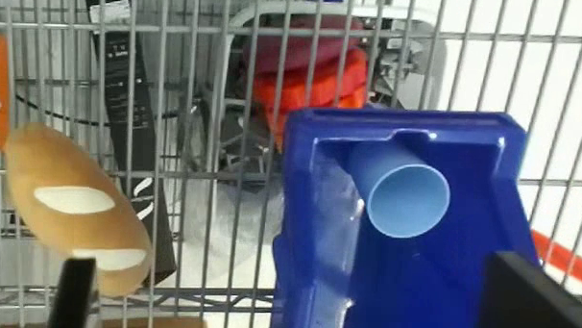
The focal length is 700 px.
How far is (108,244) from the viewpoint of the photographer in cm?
44.7

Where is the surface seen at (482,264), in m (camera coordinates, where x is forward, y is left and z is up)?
(0.485, -0.122, -0.067)

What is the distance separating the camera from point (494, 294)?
0.164 meters

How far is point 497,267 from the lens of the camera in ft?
0.538

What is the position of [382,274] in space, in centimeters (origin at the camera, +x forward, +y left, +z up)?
(55.6, -6.8, -8.5)

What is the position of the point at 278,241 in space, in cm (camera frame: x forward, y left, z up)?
(44.8, 0.8, -4.9)

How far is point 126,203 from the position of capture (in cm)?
46.4

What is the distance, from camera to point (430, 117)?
464mm

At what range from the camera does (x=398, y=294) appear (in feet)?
1.792

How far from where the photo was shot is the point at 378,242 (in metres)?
0.554

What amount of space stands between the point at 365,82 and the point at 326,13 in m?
0.124

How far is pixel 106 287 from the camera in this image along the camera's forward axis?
46.6 cm

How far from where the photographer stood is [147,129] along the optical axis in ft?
3.344

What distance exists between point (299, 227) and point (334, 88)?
19.36 inches
